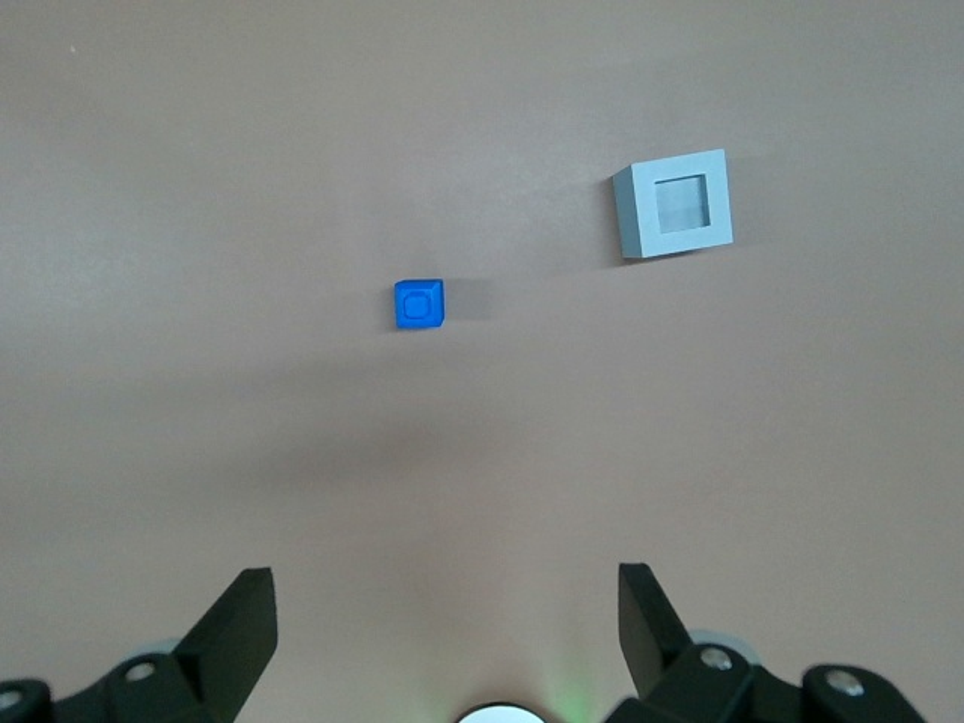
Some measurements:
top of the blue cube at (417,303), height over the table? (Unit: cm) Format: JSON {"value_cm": 7.6}
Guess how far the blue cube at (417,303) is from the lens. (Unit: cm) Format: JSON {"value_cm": 57.6}
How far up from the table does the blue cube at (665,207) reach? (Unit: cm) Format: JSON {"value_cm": 7.9}
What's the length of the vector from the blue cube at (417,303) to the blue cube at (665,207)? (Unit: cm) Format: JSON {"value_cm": 26.1}
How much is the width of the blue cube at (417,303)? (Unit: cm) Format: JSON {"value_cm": 4.8}
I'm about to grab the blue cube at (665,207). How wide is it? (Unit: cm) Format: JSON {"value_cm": 10.8}
